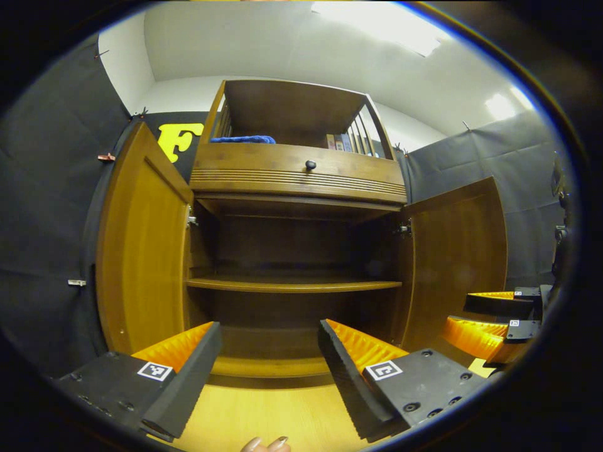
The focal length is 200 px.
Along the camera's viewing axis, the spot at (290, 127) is 91.2 centimetres out.
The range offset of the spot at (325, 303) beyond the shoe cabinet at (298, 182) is 33.9 centimetres.
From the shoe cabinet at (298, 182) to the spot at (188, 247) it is 31.4 centimetres.
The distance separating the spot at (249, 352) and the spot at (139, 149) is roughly 72.4 centimetres.
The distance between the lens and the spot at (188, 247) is 40.6 centimetres.
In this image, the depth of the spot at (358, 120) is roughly 84.3 centimetres.
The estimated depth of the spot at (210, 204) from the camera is 52.5 centimetres.
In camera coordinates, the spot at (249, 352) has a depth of 55.4 centimetres.
